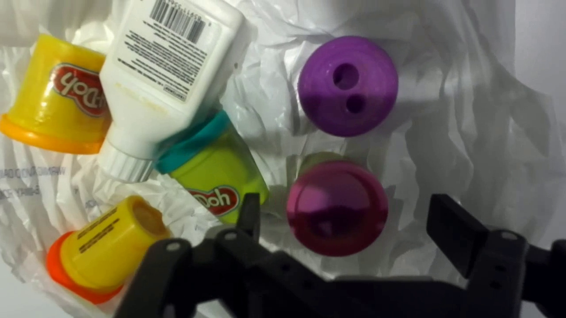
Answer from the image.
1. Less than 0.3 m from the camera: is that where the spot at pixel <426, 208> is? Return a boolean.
True
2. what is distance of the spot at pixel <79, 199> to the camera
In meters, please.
0.21 m
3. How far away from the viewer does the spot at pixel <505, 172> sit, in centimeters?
15 cm
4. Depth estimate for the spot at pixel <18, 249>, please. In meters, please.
0.19 m
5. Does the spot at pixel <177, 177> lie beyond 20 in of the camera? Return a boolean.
False
